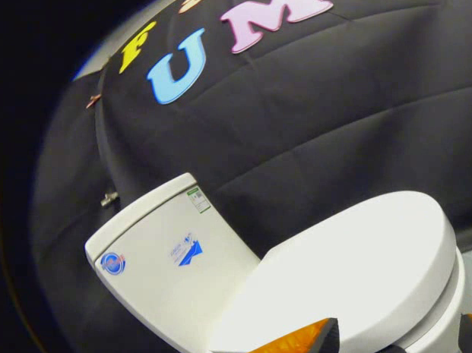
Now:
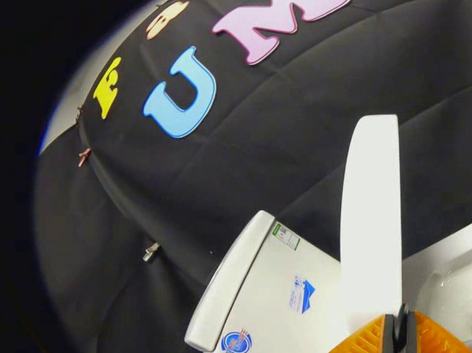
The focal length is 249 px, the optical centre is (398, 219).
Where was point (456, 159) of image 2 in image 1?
[386, 171]
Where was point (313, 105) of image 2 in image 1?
[268, 97]
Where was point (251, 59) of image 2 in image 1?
[235, 48]
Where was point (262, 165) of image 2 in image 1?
[214, 142]
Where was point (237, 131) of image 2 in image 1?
[205, 108]
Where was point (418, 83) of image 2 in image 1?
[365, 90]
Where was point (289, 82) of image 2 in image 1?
[257, 73]
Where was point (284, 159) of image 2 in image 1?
[232, 141]
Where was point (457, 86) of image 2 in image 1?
[404, 99]
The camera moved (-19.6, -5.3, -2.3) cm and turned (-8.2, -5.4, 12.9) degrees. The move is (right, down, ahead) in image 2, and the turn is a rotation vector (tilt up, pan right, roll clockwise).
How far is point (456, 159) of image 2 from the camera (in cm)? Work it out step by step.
Same point in image 1: (386, 171)
Lens distortion: too large to triangulate
Estimated depth ≈ 74.2 cm
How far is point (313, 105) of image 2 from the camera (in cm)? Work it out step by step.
Same point in image 1: (268, 97)
Lens distortion: too large to triangulate
Estimated depth ≈ 59.4 cm
